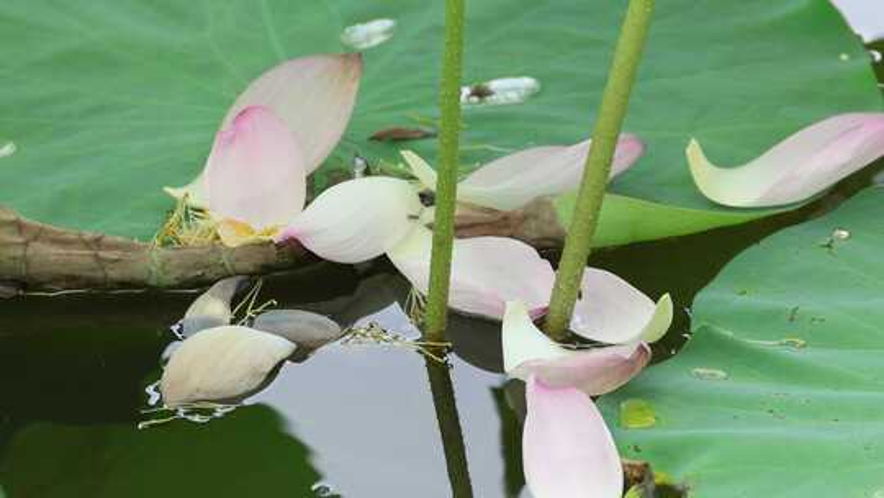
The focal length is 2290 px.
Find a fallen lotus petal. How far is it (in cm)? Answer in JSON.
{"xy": [527, 174], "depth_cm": 93.2}
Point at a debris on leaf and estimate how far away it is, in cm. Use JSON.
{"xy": [500, 90], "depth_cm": 100.6}
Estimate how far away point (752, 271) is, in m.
0.903
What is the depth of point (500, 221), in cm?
93.1
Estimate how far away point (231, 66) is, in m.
1.011
